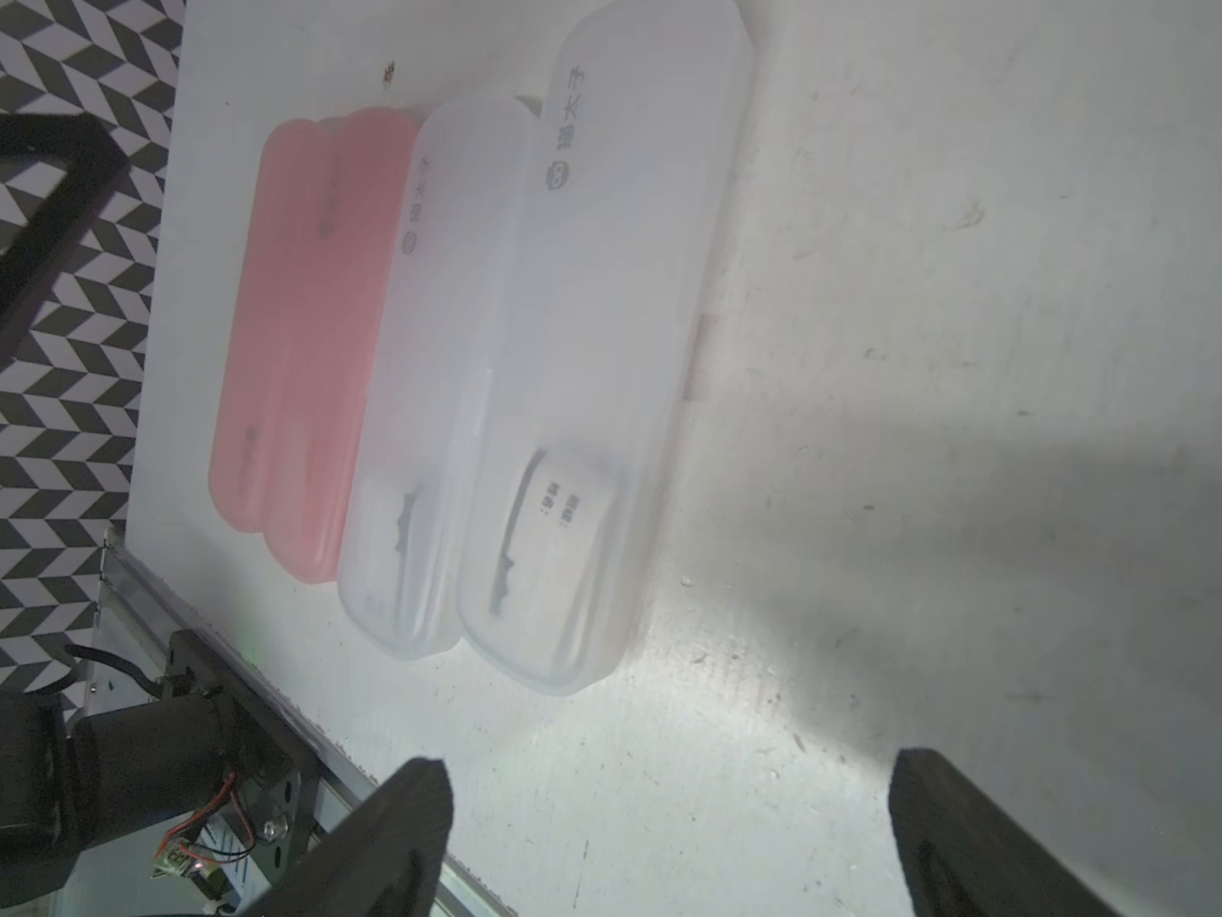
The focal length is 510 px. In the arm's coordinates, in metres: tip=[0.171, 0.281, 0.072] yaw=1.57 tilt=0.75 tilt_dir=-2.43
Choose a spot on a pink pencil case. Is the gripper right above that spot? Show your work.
Pink pencil case: pixel (331, 176)
Where the gripper would land: (749, 676)
Gap right in the image ≈ -0.210 m
Gap up in the image ≈ 0.204 m
Image right, in the arm's axes = (cos(yaw), sin(yaw)) = (cos(1.57), sin(1.57)) = (0.001, 1.000)
Image up, in the arm's axes = (-sin(yaw), cos(yaw)) = (-1.000, 0.001)
Move = gap right × image right + gap up × image up = -0.210 × (0.001, 1.000) + 0.204 × (-1.000, 0.001) = (-0.204, -0.210) m
Target = tip + move = (0.171, 0.281) + (-0.204, -0.210) = (-0.033, 0.071) m
Length of the move = √((-0.204)² + (-0.210)²) = 0.293 m
Lined up (within 0.02 m)? 0.293 ≥ 0.02, so no
